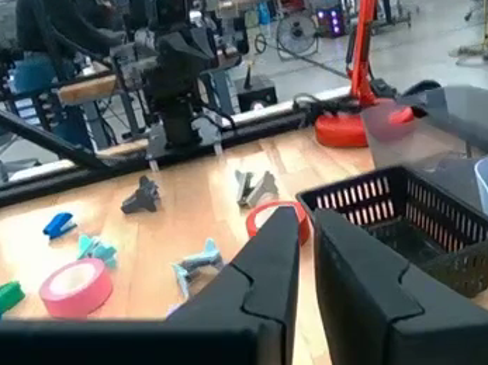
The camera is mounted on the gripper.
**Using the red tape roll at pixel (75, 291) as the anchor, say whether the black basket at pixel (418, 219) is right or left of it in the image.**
right

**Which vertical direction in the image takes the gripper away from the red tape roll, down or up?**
up

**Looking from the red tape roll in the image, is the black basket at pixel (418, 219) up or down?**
up

